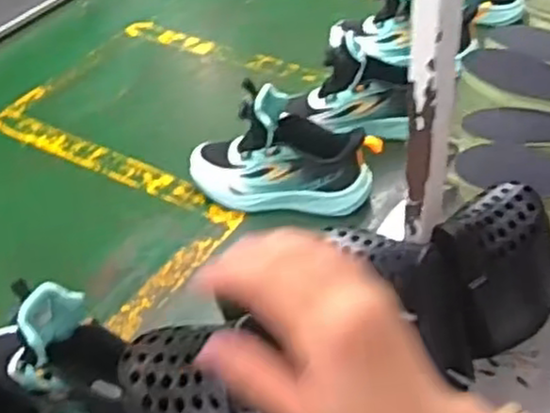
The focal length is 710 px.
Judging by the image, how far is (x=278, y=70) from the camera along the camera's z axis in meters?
1.06

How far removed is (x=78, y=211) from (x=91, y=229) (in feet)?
0.11

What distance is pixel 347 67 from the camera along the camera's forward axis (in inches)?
34.38

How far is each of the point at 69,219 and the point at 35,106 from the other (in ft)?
0.57

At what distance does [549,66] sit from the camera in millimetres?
799

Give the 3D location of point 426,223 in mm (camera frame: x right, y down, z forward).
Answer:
(124, 14, 583)

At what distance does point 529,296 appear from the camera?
26.01 inches

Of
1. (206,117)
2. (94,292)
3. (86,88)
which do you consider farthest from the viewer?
(86,88)

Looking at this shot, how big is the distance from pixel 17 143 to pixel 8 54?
232mm

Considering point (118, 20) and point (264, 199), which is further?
point (118, 20)

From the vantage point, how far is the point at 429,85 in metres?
0.50

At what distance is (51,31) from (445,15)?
90.9 centimetres

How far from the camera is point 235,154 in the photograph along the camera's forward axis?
840 millimetres

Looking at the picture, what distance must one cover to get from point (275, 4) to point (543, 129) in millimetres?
600

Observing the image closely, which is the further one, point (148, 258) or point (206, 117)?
point (206, 117)

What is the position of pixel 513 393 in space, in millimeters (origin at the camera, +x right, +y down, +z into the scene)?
(209, 164, 623)

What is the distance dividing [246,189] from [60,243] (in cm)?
34.4

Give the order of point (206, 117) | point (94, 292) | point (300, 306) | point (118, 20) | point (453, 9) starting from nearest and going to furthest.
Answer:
1. point (300, 306)
2. point (453, 9)
3. point (94, 292)
4. point (206, 117)
5. point (118, 20)

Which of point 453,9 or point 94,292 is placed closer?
point 453,9

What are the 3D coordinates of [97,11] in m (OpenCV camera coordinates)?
(-0.311, -0.341, 1.249)

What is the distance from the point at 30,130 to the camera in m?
0.99

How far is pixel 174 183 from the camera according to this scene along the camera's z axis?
2.926 ft

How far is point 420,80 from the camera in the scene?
50.1 centimetres
